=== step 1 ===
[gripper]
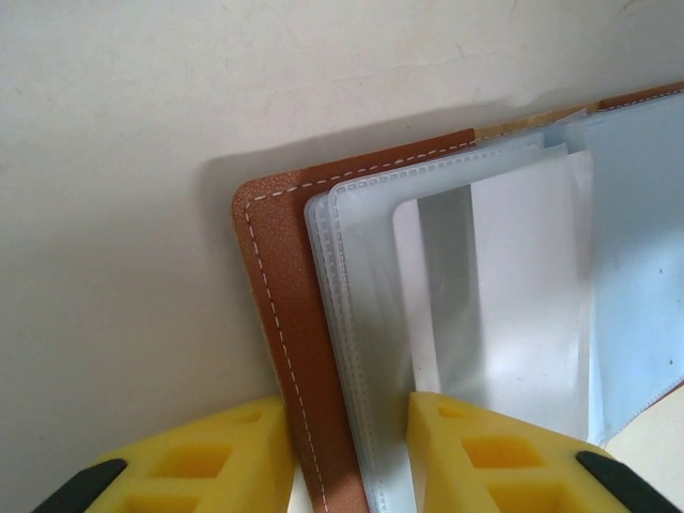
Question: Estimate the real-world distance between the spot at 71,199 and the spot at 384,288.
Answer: They're about 5.6 cm apart.

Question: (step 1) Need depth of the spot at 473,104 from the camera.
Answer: Estimated at 9.7 cm.

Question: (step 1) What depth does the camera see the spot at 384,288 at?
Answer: About 8.2 cm.

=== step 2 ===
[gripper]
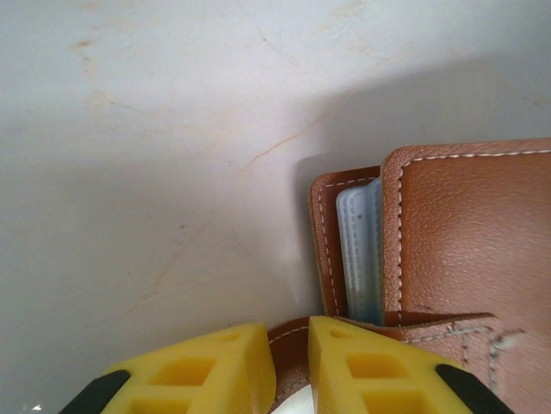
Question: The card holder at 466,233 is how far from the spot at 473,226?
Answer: ~0.2 cm

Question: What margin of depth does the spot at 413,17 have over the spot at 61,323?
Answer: 2.5 cm farther.

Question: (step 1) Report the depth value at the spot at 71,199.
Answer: Roughly 6.7 cm.

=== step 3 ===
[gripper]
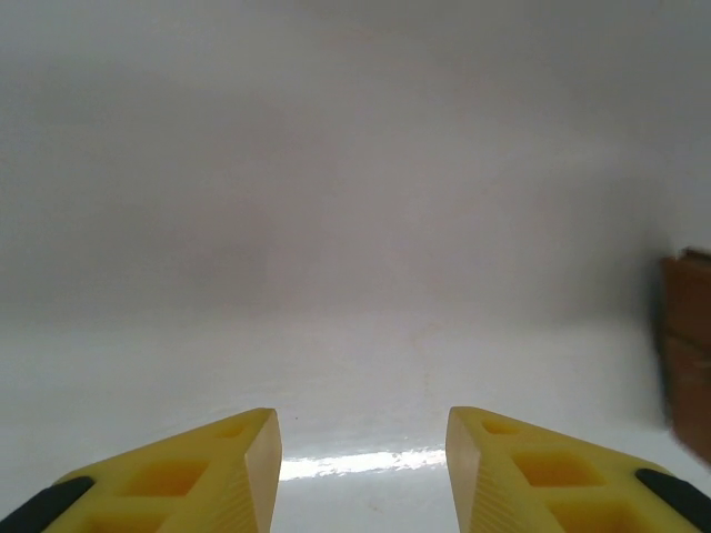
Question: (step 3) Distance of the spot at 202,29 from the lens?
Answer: The depth is 17.5 cm.

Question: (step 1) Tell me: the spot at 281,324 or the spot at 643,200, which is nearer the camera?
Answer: That's the spot at 281,324.

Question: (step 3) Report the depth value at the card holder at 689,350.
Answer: Approximately 21.2 cm.

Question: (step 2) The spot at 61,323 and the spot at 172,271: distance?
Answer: 2.5 cm or so.

